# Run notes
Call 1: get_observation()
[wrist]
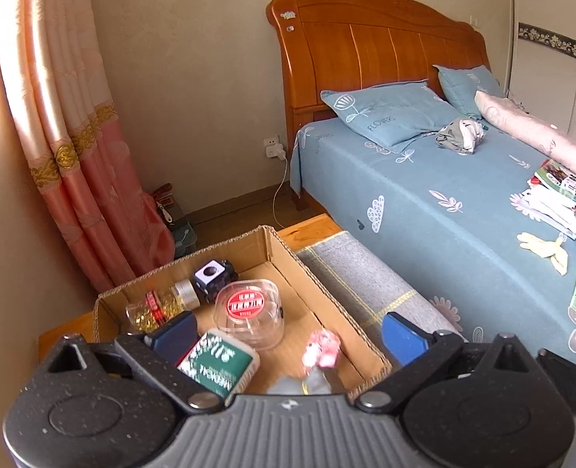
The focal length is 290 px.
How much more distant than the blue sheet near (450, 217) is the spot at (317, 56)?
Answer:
Subtracting the depth of the blue sheet near (450, 217) from that of the spot at (317, 56) gives 41.3cm.
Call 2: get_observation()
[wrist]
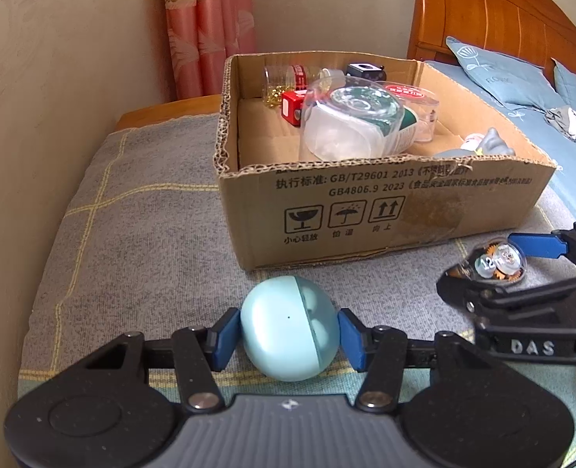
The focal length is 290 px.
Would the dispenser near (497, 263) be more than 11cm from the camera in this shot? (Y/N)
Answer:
Y
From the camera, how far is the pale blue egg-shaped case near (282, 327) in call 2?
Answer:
Measured from the camera, the pale blue egg-shaped case near (282, 327) in call 2 is 12.9cm away.
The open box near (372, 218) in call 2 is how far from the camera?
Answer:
The open box near (372, 218) in call 2 lies at roughly 16.0cm from the camera.
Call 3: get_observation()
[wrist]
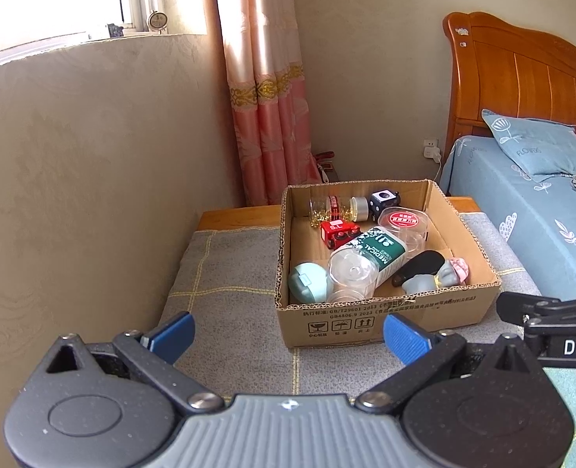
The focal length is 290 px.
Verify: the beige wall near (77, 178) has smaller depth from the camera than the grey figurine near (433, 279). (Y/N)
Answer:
Y
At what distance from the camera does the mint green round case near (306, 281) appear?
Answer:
The distance between the camera and the mint green round case near (306, 281) comes out to 33.5cm.
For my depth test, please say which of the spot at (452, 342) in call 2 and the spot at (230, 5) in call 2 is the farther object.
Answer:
Of the spot at (452, 342) in call 2 and the spot at (230, 5) in call 2, the one with the larger depth is the spot at (230, 5) in call 2.
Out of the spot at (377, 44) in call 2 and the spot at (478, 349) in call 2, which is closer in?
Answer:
Between the spot at (377, 44) in call 2 and the spot at (478, 349) in call 2, the one more in the foreground is the spot at (478, 349) in call 2.
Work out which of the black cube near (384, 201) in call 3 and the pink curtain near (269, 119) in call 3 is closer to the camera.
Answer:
Measured from the camera, the closer of the black cube near (384, 201) in call 3 and the pink curtain near (269, 119) in call 3 is the black cube.
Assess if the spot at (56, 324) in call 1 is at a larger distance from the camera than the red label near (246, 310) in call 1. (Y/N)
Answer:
Y
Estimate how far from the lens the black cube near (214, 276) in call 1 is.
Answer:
The black cube near (214, 276) in call 1 sits 33.5cm from the camera.
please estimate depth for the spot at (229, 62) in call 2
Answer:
The camera depth at the spot at (229, 62) in call 2 is 26.0cm.
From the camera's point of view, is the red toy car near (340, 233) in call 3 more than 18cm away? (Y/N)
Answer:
Y
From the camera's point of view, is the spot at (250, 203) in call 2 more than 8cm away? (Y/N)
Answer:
Y
